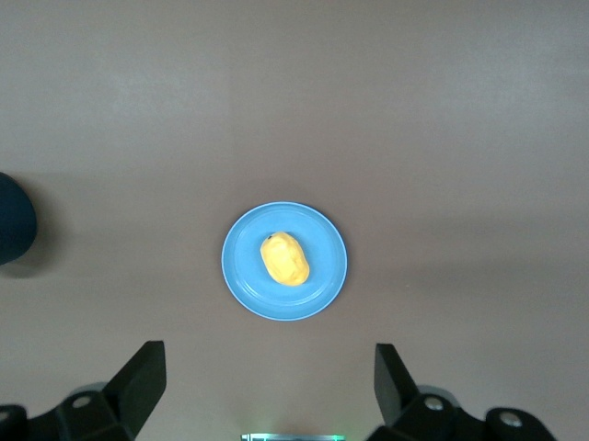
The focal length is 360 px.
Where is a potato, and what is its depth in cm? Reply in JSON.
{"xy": [284, 258], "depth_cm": 52.9}
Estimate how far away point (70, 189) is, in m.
0.576
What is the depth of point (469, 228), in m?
0.551
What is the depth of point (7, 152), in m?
0.569
